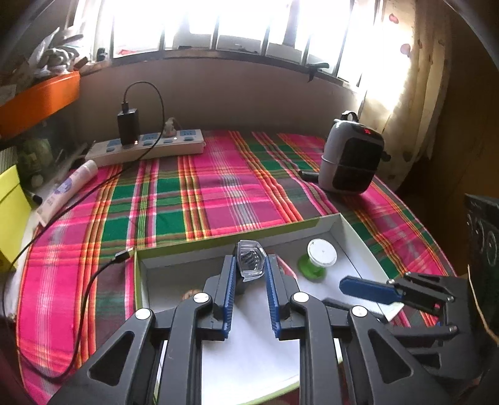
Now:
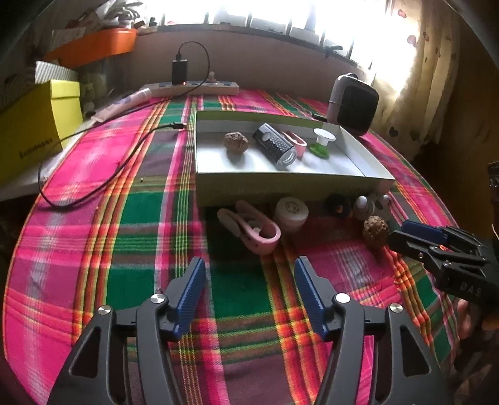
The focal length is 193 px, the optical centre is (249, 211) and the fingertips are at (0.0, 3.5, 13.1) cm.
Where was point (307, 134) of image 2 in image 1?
[294, 236]
